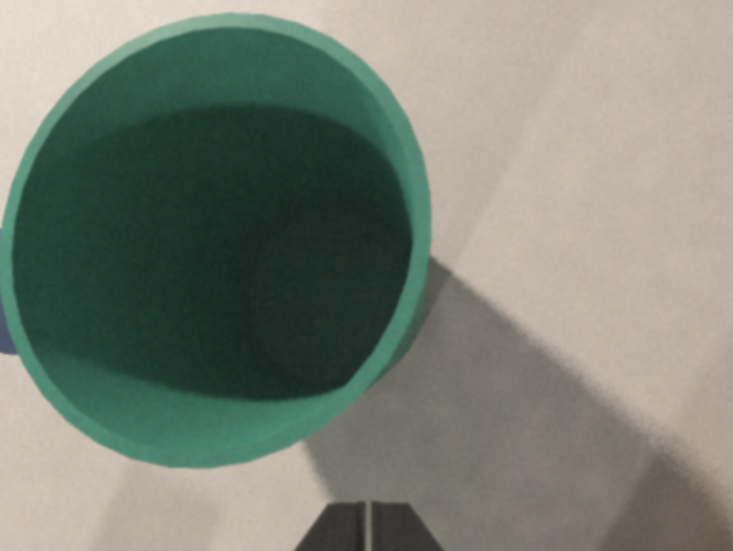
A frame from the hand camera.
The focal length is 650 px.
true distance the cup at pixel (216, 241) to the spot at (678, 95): 148 mm
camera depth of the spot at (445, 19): 221 mm
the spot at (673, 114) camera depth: 199 mm
